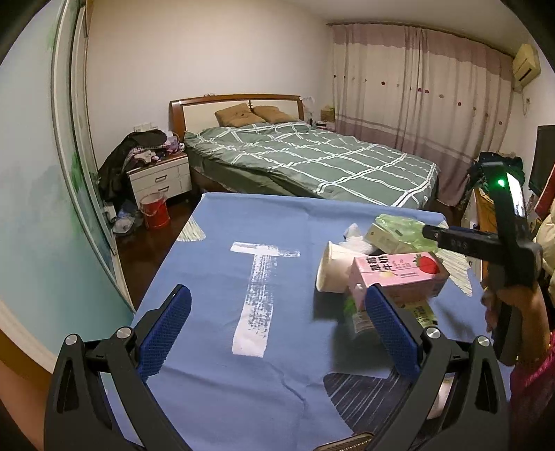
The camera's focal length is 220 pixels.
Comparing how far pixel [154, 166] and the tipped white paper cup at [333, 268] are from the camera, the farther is pixel [154, 166].
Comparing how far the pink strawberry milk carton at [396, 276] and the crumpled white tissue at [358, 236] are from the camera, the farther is the crumpled white tissue.
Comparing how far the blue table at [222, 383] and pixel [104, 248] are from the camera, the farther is pixel [104, 248].
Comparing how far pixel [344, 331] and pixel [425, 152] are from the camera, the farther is pixel [425, 152].
